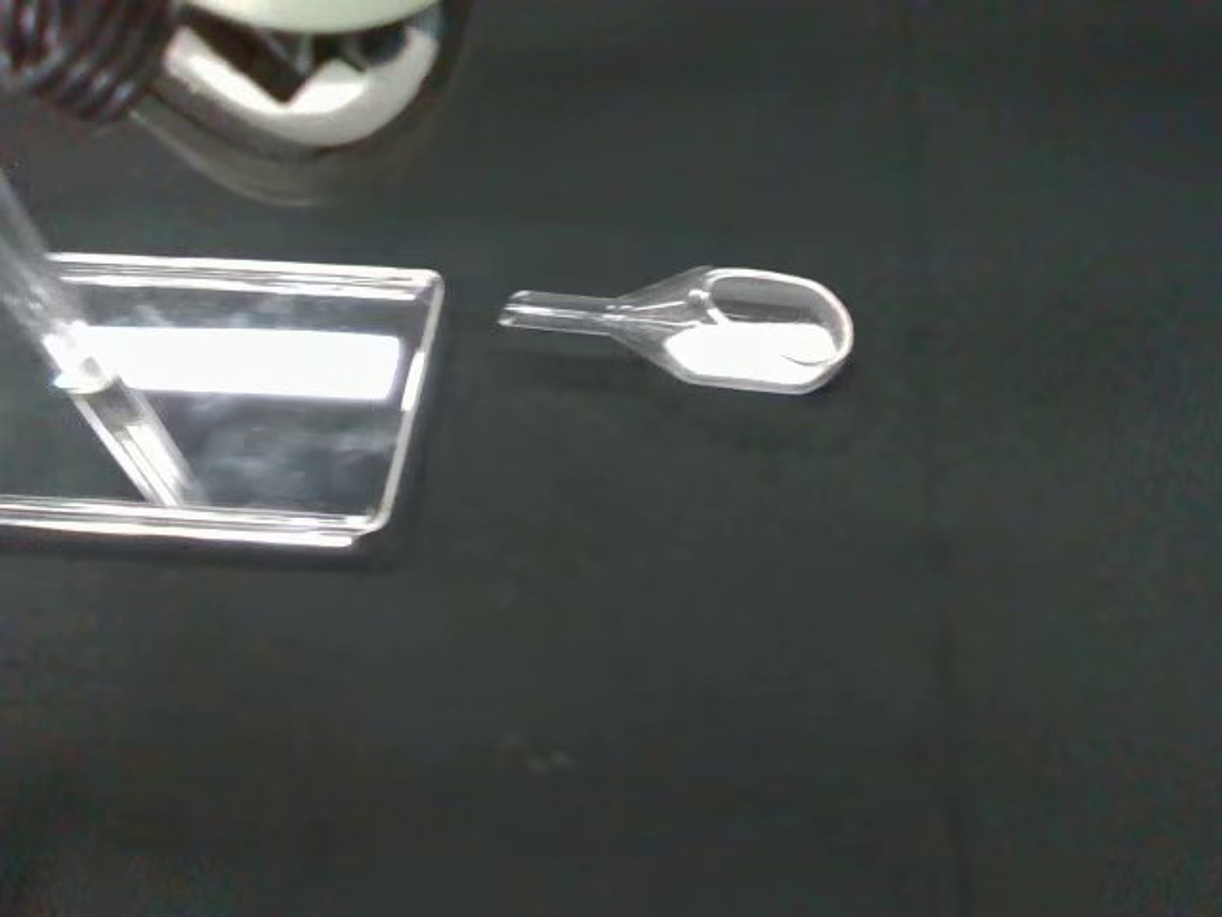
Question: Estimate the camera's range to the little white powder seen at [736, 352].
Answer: About 36.6 cm

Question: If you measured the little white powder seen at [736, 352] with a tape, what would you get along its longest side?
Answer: About 5.1 cm

